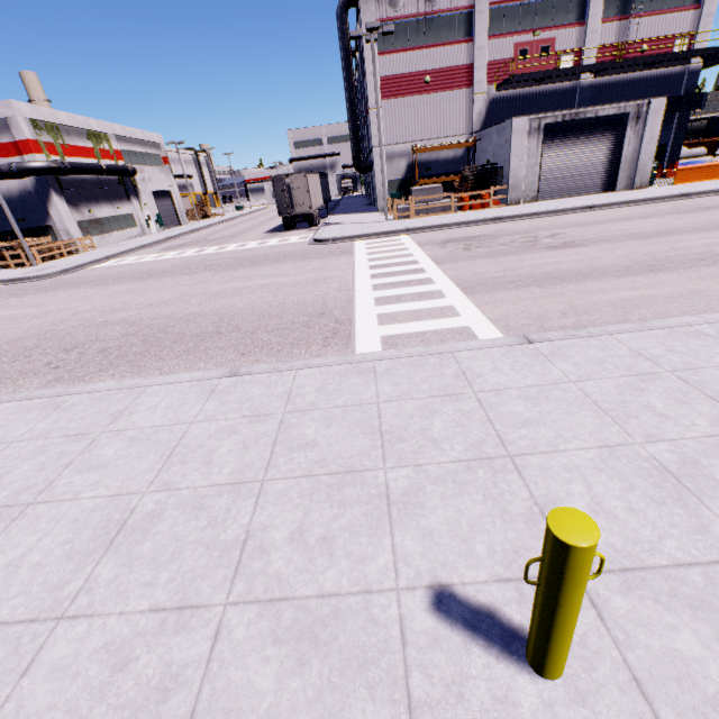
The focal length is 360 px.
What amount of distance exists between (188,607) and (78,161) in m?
43.0

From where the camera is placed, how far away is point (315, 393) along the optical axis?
5305 millimetres

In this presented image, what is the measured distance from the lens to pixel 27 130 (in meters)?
27.4

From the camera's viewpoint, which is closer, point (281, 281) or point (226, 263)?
point (281, 281)

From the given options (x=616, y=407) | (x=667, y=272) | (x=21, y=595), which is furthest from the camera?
(x=667, y=272)

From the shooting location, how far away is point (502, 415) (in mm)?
4340

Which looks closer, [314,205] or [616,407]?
[616,407]

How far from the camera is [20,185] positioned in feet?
95.2

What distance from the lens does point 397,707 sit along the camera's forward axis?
6.81ft

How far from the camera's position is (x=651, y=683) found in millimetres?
2037

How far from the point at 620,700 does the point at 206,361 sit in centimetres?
746

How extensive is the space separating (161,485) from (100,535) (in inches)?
26.0

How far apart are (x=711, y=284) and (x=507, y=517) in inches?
342

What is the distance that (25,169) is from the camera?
1075 inches

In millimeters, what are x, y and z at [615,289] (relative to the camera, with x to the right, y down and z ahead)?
(5993, -1646, 8430)

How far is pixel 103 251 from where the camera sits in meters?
29.3

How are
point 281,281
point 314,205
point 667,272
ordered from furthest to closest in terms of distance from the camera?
point 314,205, point 281,281, point 667,272

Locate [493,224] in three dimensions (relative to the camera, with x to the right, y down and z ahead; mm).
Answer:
(7224, -7284, 19344)

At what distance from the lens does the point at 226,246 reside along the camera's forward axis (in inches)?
963

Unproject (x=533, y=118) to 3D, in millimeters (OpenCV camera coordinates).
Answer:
(10418, -14464, 21578)

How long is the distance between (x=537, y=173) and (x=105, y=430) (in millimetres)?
26575

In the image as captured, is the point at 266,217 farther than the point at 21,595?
Yes

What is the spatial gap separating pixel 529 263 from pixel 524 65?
83.1ft
